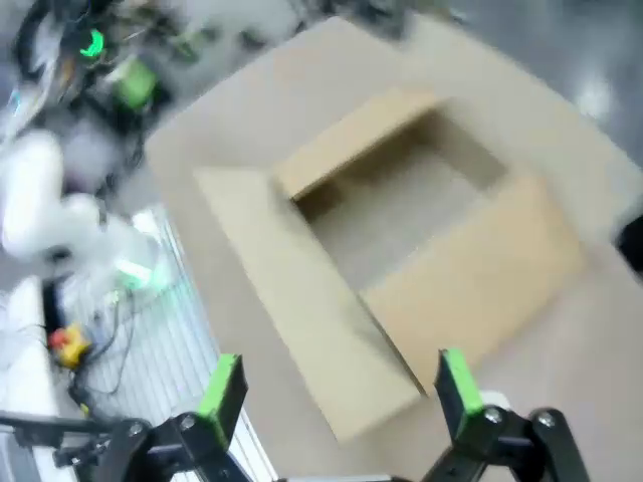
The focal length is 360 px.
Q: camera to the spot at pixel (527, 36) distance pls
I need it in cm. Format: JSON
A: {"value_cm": 172.5}
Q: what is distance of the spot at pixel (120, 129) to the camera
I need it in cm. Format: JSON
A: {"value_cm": 208.6}
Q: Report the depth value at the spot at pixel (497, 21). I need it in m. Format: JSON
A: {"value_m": 1.831}
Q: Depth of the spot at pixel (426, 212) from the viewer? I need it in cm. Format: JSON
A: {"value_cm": 52.1}
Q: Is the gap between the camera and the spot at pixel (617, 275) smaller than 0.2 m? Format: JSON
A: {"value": false}
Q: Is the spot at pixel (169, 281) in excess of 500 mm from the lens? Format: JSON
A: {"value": true}
